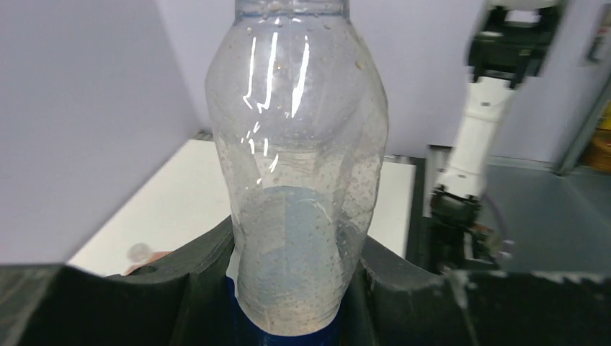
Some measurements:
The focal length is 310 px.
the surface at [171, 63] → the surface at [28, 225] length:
54.7 cm.
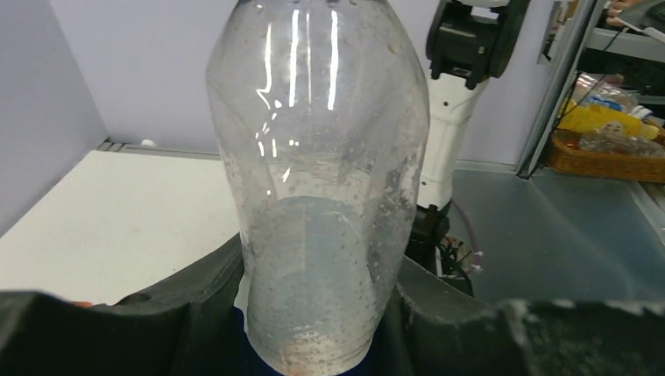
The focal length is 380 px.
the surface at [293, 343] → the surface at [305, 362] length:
0.5 cm.
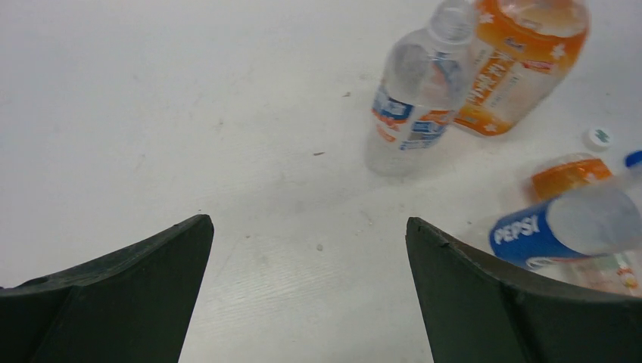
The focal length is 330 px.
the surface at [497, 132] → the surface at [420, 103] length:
18.7 cm.
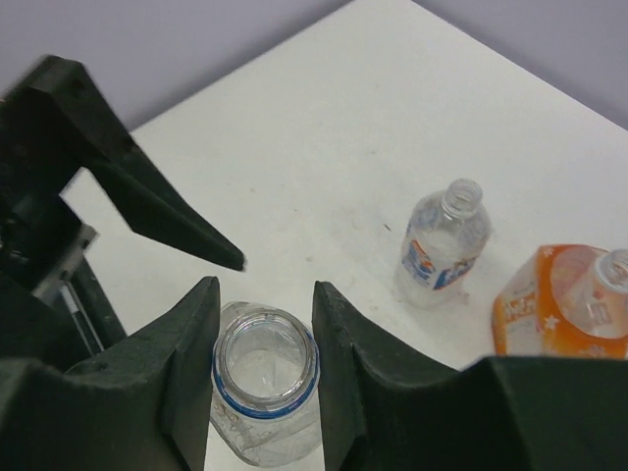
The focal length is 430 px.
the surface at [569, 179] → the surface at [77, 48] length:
67.1 cm.
